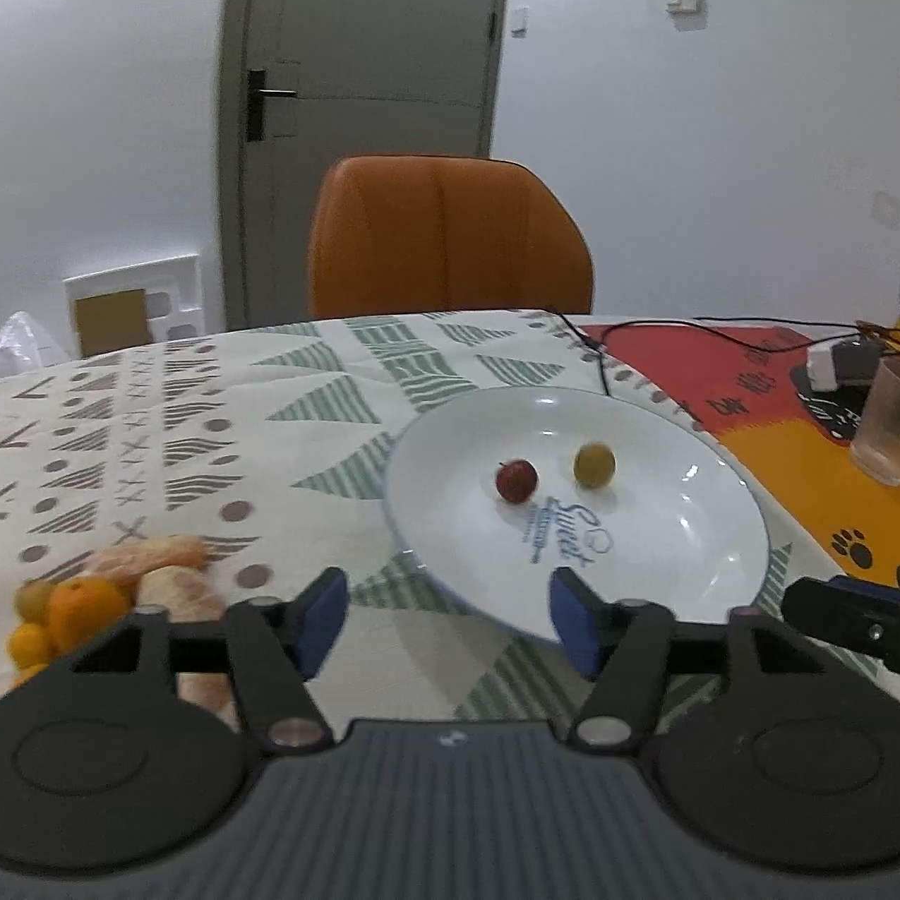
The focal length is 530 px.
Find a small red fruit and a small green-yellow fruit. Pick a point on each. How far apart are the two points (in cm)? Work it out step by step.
Small red fruit: at (517, 480), depth ≈ 28.2 cm
Small green-yellow fruit: at (595, 465), depth ≈ 30.1 cm
Gap across the image ≈ 5.0 cm
Depth gap = 30.1 − 28.2 = 1.9 cm
Total distance = √(gap across the image² + depth gap²) = √(5.0² + 1.9²) = 5.3 cm
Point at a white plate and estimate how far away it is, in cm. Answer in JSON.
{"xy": [683, 568], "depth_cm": 25.7}
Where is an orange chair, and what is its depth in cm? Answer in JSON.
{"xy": [448, 237], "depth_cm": 76.7}
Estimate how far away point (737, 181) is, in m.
0.776
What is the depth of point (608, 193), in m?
1.117
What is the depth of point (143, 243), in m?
1.295
